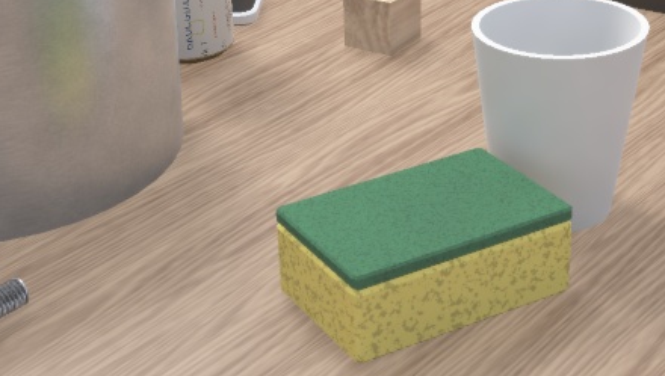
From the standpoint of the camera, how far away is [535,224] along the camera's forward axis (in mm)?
529

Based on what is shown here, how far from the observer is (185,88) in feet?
2.44

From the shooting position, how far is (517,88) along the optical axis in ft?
1.84

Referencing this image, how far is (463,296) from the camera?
1.724 feet

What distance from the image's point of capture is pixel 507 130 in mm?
577

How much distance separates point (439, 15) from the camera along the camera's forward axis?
0.82 meters

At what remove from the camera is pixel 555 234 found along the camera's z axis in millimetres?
536

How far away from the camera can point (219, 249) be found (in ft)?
1.94

